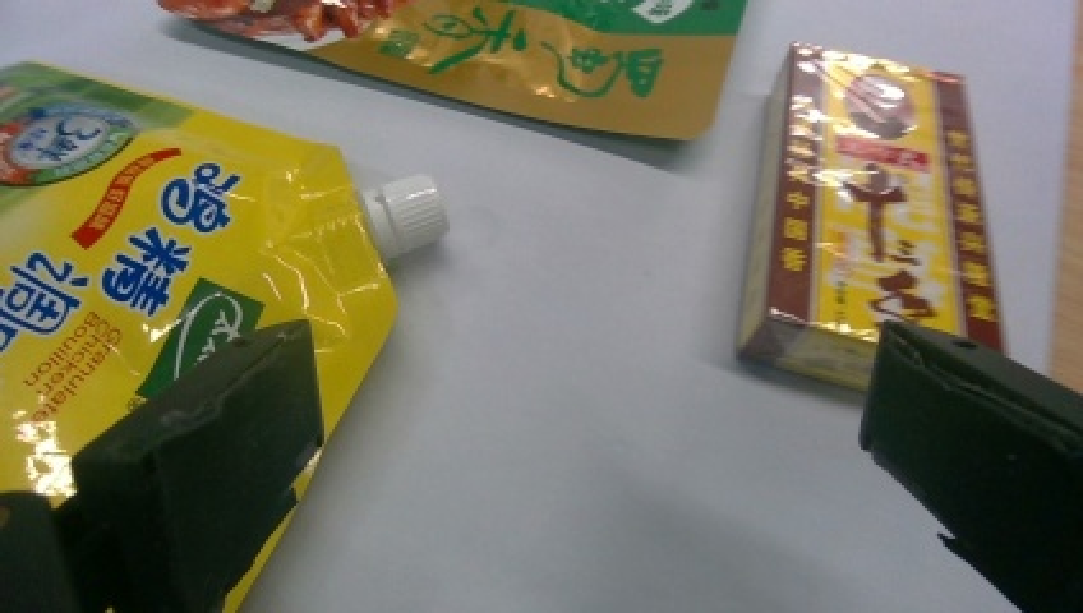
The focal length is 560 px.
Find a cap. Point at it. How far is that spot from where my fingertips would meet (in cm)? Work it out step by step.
Where the fingertips would meet: pixel (584, 338), depth ≈ 11.2 cm
Cap: pixel (404, 205), depth ≈ 16.4 cm
Forward = object depth - fingertip depth = 16.4 - 11.2 = 5.2 cm
Right of the fingertips ≈ -4.9 cm
Down from the fingertips ≈ -3.6 cm
Straight-line distance = √(forward² + right² + down²) = √(5.2² + (-4.9)² + (-3.6)²) = 8.0 cm
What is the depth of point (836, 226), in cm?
15.0
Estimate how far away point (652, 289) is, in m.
0.171
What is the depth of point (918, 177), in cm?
15.9
